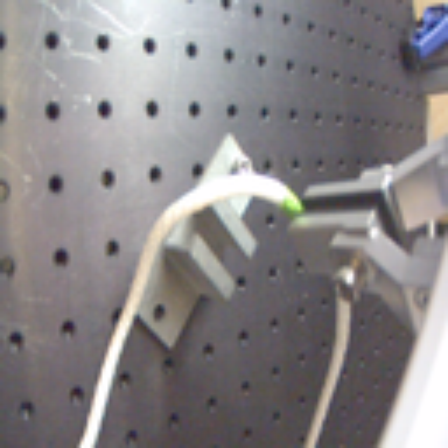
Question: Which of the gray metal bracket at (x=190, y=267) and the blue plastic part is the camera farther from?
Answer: the blue plastic part

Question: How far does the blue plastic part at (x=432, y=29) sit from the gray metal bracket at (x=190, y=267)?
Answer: around 12.7 inches

